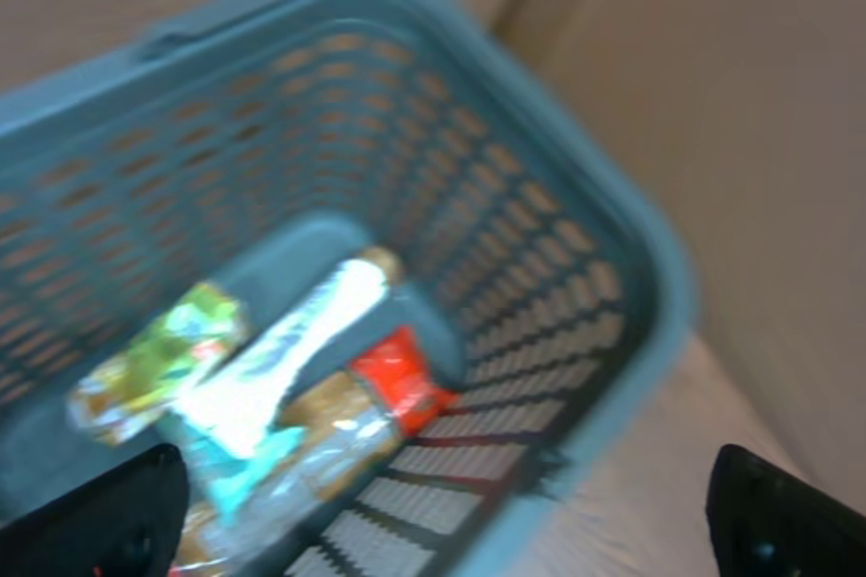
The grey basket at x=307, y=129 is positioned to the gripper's left.
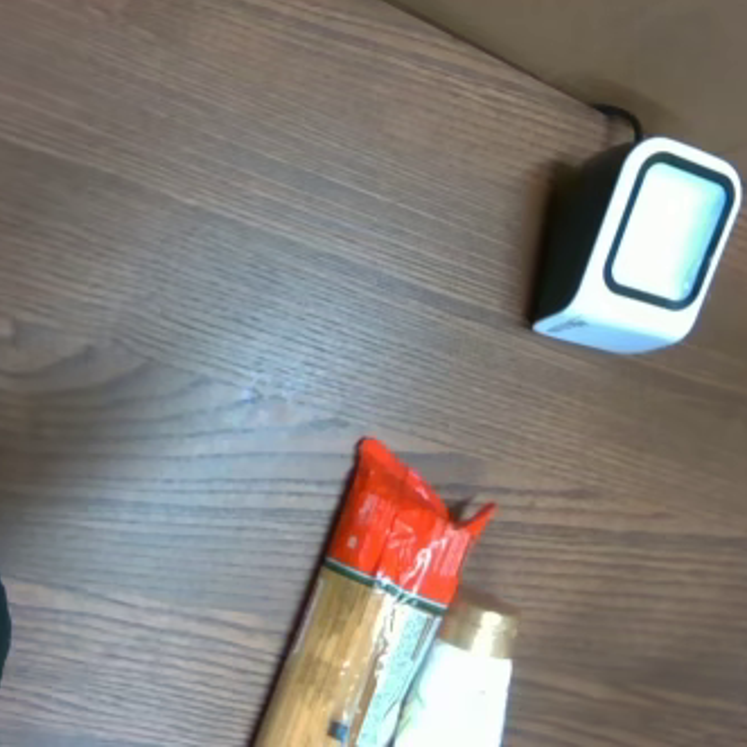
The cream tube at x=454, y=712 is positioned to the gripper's right.
